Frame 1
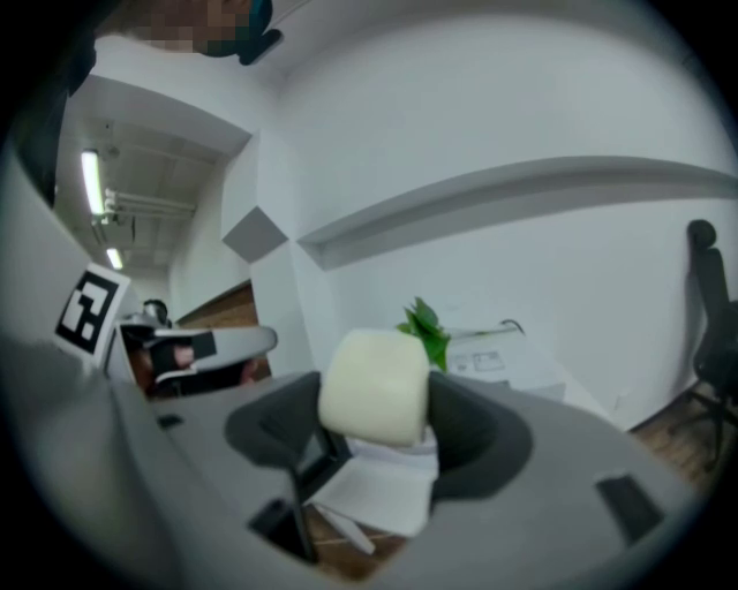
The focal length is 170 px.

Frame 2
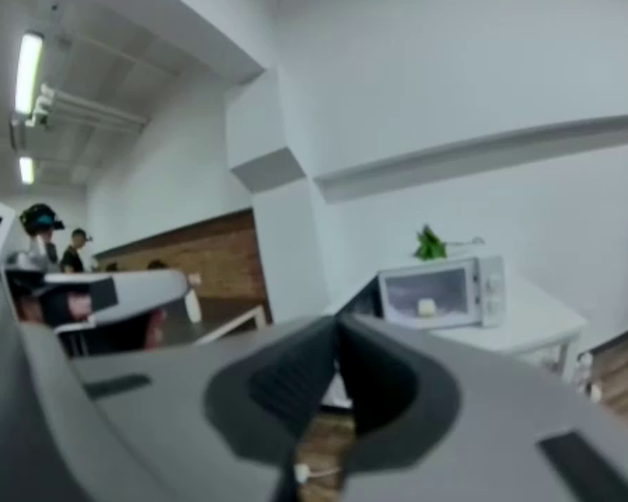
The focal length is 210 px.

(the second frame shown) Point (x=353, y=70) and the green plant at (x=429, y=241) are 99 centimetres apart.
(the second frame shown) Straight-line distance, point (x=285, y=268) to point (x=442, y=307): 82 centimetres.
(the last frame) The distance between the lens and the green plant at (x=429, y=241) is 69 centimetres.
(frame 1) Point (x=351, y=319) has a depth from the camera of 83 centimetres.
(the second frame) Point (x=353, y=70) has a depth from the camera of 88 centimetres.
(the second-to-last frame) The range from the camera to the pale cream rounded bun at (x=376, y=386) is 8 centimetres.
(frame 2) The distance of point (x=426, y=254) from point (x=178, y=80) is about 284 centimetres.
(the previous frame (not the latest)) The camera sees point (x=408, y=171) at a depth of 51 centimetres.
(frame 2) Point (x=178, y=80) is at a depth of 167 centimetres.
